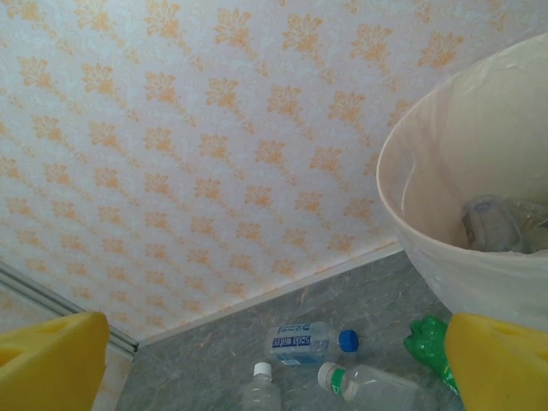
Against the dropped green bottle, is the bin @ (473,140) down or up in the picture? Answer: up
Would you say the dropped green bottle sits to the left of the gripper? Answer: no
Based on the image, should the gripper go left or right to retreat from the bin @ (473,140)? Answer: left
